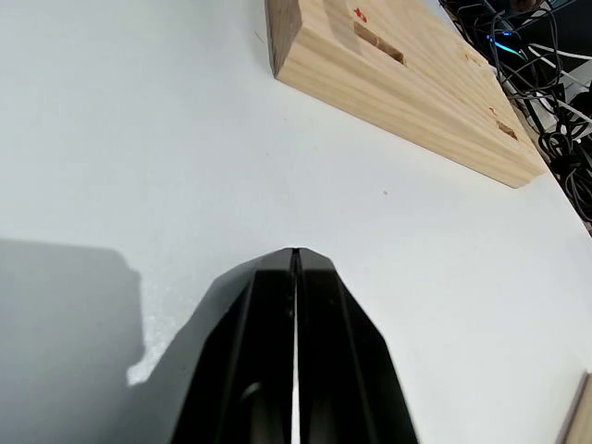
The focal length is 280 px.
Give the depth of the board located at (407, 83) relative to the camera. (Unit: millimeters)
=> About 153 mm from the camera.
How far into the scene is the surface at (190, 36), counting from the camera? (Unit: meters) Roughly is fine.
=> It's roughly 0.12 m from the lens.
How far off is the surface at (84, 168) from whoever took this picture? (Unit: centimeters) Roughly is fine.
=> It's roughly 8 cm from the lens.
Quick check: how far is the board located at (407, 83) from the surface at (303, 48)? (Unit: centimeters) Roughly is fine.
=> Roughly 6 cm.
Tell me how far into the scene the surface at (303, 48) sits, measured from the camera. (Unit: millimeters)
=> 125 mm, roughly.
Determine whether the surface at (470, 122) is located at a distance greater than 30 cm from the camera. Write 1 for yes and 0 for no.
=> 0
